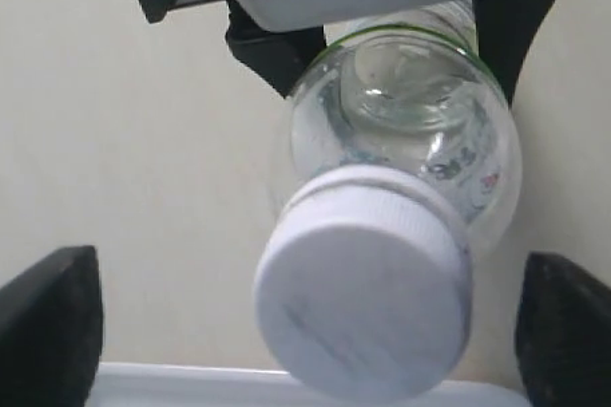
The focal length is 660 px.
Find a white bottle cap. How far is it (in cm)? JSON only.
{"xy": [361, 289], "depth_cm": 10.4}
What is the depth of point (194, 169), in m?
0.364
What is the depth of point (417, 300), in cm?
10.2
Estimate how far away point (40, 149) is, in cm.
39.4
